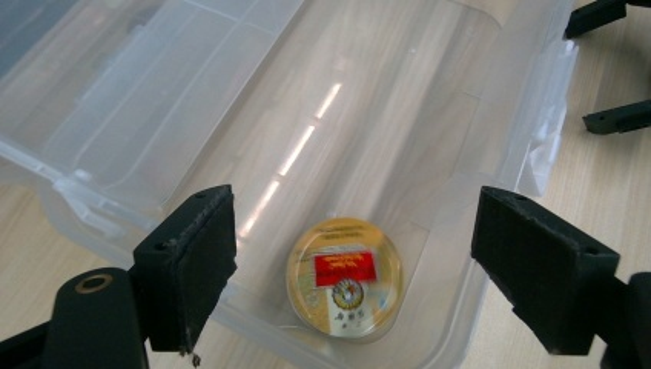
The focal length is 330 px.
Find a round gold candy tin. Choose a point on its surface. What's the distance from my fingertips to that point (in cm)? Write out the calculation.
Where the fingertips would meet: at (355, 203), depth ≈ 11.2 cm
Round gold candy tin: at (344, 269), depth ≈ 20.2 cm
Ahead = object depth - fingertip depth = 20.2 - 11.2 = 9.0 cm
Right of the fingertips ≈ 0.2 cm
Down from the fingertips ≈ 4.6 cm
Total distance = √(ahead² + right² + down²) = √(9.0² + 0.2² + 4.6²) = 10.1 cm
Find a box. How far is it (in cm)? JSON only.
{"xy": [363, 106], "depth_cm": 27.1}
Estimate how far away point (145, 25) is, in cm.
30.0
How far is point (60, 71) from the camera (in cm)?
28.3
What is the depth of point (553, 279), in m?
0.070
